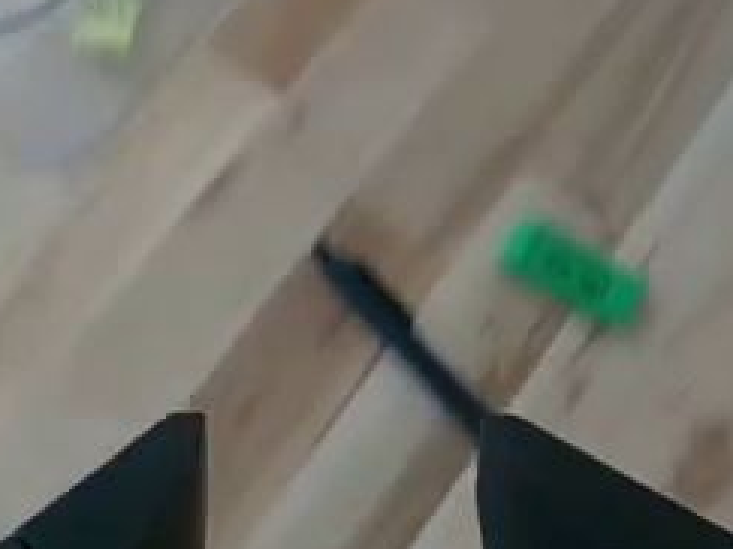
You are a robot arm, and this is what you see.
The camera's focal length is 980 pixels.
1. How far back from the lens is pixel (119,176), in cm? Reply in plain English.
35.5 centimeters.
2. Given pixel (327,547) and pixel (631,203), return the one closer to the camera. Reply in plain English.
I'd say pixel (327,547).
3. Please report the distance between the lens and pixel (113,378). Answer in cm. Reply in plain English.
Close to 33.1 centimeters.
